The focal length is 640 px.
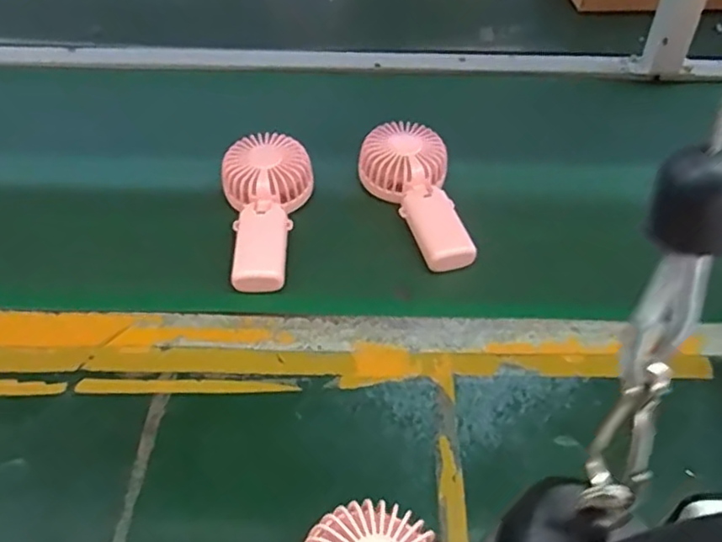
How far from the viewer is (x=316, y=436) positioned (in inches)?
18.09

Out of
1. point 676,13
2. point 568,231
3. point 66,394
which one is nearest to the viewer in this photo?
point 66,394

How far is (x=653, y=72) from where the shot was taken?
791mm

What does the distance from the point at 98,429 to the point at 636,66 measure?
2.419 feet

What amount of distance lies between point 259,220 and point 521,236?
25.9cm

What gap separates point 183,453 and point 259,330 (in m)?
0.116

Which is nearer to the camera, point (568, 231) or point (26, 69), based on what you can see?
point (568, 231)

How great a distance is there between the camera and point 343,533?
0.364 m

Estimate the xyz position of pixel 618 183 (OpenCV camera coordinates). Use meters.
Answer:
(0.265, -0.091, 0.660)

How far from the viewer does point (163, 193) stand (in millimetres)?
638

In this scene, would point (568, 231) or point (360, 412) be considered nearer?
point (360, 412)

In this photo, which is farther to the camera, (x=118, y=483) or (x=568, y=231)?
(x=568, y=231)

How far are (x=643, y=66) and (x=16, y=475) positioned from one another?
795 mm

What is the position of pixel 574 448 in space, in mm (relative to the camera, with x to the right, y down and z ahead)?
(151, 126, 454)

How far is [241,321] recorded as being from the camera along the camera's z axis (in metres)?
0.533

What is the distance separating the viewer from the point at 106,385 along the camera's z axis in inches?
19.13

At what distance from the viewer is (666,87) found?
780 mm

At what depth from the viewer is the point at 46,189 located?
2.125ft

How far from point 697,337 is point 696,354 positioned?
0.017 meters

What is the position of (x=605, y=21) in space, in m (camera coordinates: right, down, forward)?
(0.348, -0.355, 0.911)

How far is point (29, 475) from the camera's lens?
1.437ft

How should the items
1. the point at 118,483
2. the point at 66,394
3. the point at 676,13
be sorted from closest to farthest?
the point at 118,483
the point at 66,394
the point at 676,13

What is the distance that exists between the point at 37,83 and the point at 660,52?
29.82 inches
